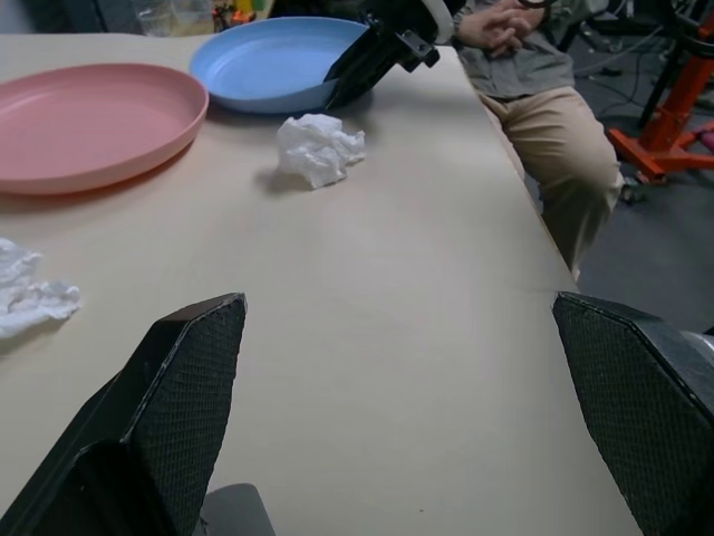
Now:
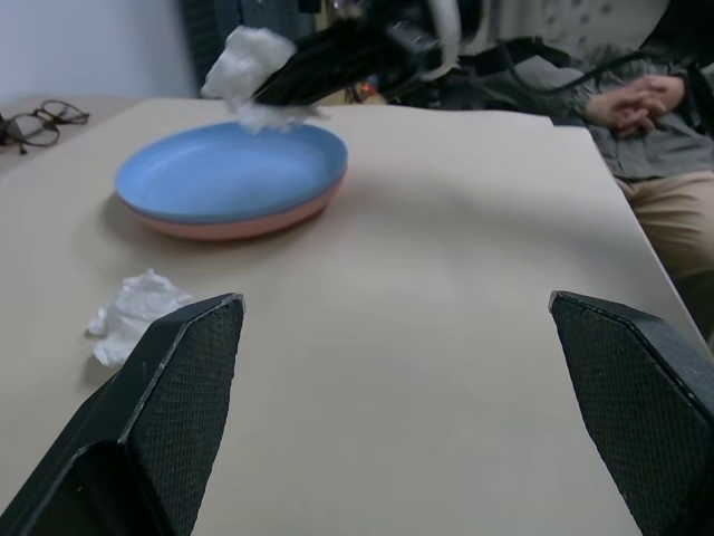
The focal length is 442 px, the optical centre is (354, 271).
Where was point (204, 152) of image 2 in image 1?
[40, 98]
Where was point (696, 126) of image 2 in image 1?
[558, 44]
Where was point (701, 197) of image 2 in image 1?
[564, 111]
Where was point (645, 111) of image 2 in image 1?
[512, 29]
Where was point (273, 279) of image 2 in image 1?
[133, 229]
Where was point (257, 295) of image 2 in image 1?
[116, 247]
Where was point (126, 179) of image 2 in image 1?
out of view
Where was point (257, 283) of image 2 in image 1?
[115, 235]
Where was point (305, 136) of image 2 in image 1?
[157, 73]
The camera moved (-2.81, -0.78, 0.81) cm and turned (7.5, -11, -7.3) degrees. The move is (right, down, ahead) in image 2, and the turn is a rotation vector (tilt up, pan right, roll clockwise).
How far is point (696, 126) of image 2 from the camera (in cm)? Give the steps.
Same point in image 1: (558, 44)
Lens distortion: too large to triangulate
Depth ≈ 93.8 cm
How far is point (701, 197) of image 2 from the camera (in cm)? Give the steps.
Same point in image 1: (564, 111)
Lens distortion: too large to triangulate
Depth ≈ 82.8 cm
